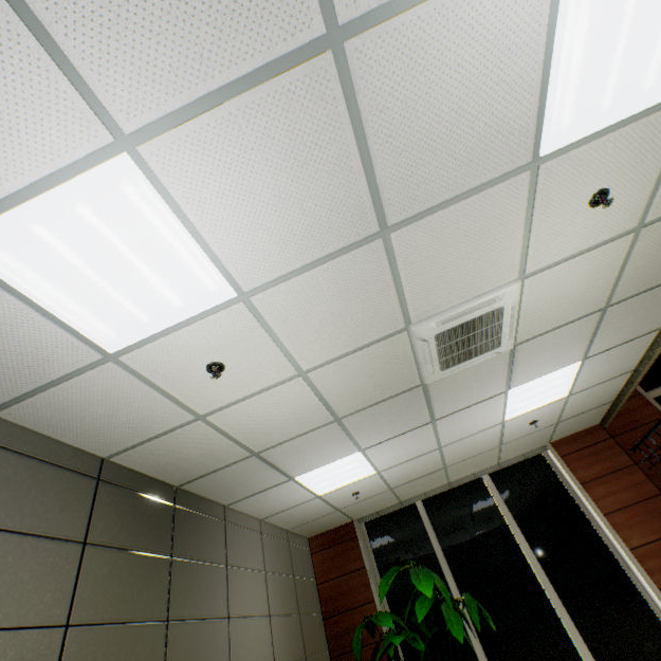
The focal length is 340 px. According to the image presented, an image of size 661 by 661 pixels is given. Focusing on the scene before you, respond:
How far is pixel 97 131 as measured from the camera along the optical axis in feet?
4.68

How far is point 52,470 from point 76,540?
1.86 ft

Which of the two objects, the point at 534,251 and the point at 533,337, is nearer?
the point at 534,251

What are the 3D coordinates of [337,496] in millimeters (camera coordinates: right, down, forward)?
(119, 2676, 5470)

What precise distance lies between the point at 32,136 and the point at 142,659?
3.64m

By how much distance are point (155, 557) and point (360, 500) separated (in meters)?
3.61

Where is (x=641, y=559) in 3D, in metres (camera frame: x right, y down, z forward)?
(4.68, 3.46, 5.09)

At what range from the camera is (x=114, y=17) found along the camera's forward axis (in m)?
1.21

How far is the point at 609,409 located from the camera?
5836mm

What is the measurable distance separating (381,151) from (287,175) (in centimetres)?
51

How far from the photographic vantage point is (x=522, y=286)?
288cm

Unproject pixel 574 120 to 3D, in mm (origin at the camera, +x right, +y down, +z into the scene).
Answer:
(1400, -1206, 1927)

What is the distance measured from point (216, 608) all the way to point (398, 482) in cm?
320

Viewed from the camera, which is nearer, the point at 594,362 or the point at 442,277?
the point at 442,277

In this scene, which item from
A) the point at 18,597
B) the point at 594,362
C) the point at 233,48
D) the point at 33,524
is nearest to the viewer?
the point at 233,48

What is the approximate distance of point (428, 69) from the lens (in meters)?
1.57

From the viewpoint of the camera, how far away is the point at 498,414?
4.74 m

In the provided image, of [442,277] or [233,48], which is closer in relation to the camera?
[233,48]

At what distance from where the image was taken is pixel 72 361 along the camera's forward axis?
224 cm

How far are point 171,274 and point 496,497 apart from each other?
6.78m

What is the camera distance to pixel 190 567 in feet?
11.7

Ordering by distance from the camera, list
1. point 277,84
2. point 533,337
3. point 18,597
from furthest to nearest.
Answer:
point 533,337 → point 18,597 → point 277,84

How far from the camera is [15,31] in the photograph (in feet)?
3.86
